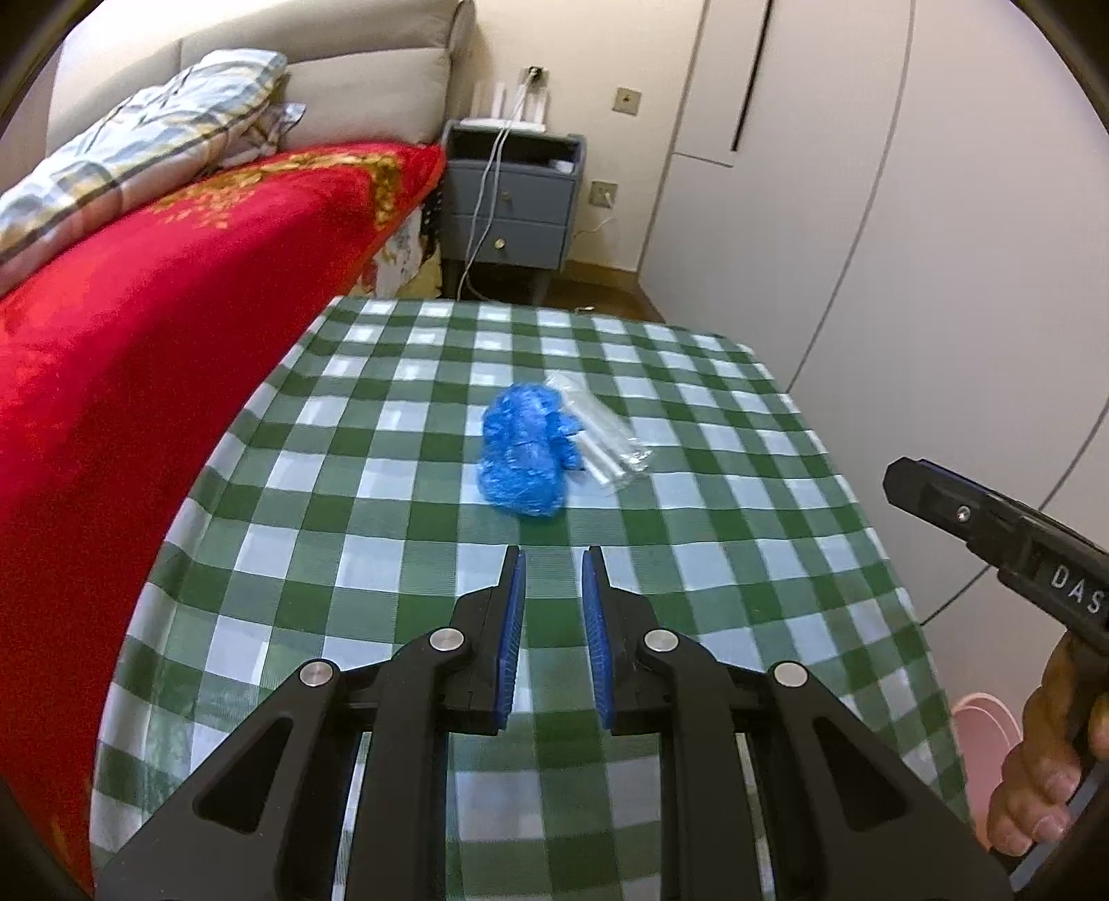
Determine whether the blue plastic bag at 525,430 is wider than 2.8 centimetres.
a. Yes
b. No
a.

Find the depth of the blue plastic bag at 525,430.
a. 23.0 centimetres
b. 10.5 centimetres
a.

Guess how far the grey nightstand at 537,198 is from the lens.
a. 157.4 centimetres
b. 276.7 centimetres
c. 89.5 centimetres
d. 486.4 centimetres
c.

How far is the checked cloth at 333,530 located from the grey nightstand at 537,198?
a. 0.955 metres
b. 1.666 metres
a.

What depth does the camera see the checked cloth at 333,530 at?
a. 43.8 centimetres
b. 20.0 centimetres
b.

